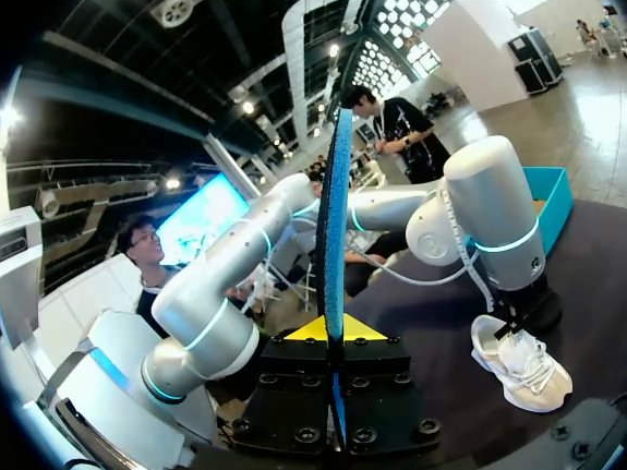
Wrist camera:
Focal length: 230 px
I'm wondering how far the surface at column 154, row 206 is from the surface at column 206, row 303.
a: 1477 centimeters
b: 6530 centimeters
c: 3106 centimeters
d: 703 centimeters
=> d
Which one is farther, camera-wise: the surface at column 256, row 120 or the surface at column 239, row 85?
a: the surface at column 256, row 120
b: the surface at column 239, row 85
=> a
Roughly how much farther back than the surface at column 471, row 179 is the surface at column 286, row 272?
a: 125 centimeters
b: 261 centimeters
c: 544 centimeters
=> b
Estimate how far from the lens the surface at column 206, row 303 is.
a: 33 centimeters
b: 17 centimeters
=> a
Depth reading at the surface at column 154, row 206?
a: 265 centimeters
b: 558 centimeters
=> b
The surface at column 239, row 85 is how far from the surface at column 471, row 179?
a: 291 centimeters
b: 617 centimeters
=> b
